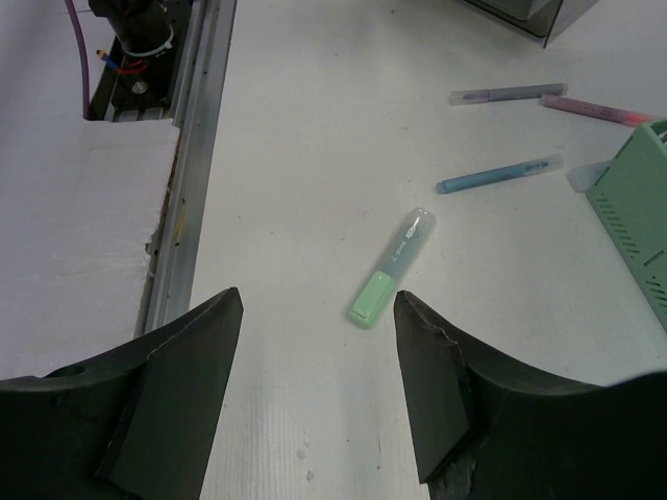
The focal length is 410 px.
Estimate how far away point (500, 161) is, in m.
0.391
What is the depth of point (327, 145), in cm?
42.0
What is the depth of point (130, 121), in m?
0.467
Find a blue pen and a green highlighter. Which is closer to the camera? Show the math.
Blue pen: pixel (547, 164), depth ~ 37.8 cm
Green highlighter: pixel (380, 286), depth ~ 32.8 cm
Comparison: 32.8 < 37.8
Closer to the camera: green highlighter
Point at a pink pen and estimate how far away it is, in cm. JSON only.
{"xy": [577, 104], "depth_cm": 40.5}
